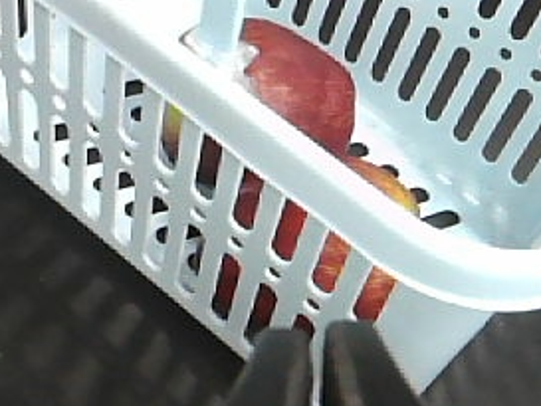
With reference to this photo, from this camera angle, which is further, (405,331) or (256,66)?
(256,66)

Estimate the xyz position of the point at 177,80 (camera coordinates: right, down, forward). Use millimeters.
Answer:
(-25, -33, 263)

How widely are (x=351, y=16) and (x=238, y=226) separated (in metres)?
0.169

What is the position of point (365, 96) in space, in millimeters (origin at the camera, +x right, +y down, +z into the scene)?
(46, -51, 465)

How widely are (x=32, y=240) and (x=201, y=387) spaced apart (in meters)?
0.089

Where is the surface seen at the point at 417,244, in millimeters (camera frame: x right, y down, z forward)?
(36, 11, 240)

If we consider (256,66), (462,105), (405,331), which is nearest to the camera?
(405,331)

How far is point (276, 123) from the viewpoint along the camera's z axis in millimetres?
253

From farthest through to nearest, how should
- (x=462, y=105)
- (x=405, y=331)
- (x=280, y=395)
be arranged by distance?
1. (x=462, y=105)
2. (x=405, y=331)
3. (x=280, y=395)

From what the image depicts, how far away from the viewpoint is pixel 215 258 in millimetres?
332

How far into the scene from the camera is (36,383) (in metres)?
0.354

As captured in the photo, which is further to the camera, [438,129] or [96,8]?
[438,129]

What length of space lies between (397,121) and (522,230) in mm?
78

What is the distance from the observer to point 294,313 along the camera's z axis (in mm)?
319

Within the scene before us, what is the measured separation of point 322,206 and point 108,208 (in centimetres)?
13.2

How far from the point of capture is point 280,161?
25.4cm

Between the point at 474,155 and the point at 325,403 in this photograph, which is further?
the point at 474,155

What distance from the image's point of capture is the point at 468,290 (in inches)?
9.50

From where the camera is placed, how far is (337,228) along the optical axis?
253 millimetres

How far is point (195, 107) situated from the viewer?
10.34 inches

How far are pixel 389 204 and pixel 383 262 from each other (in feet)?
0.048

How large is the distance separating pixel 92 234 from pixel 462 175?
0.557ft

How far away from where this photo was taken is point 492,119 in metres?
0.431
